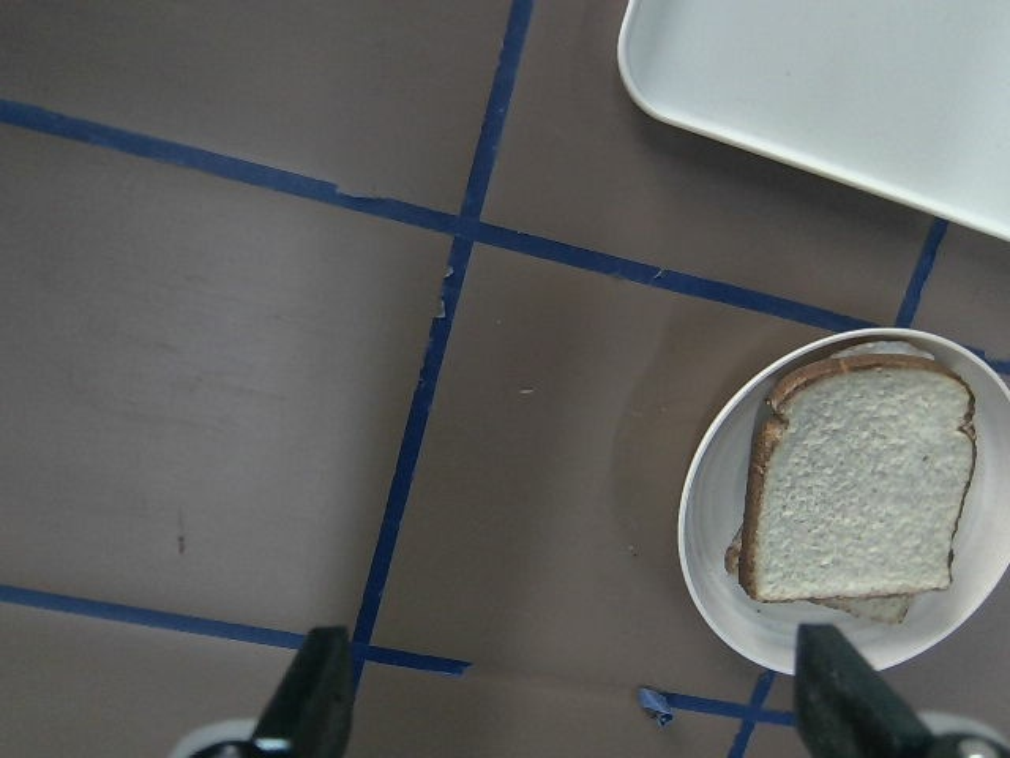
Q1. Because of the plate @ (759, 630), which side of the frame is the safe lane, left or right?
A1. Left.

Q2. Which way should the bread @ (864, 449) slide to get closer to the centre of the photo, right or left?
A2. Left.

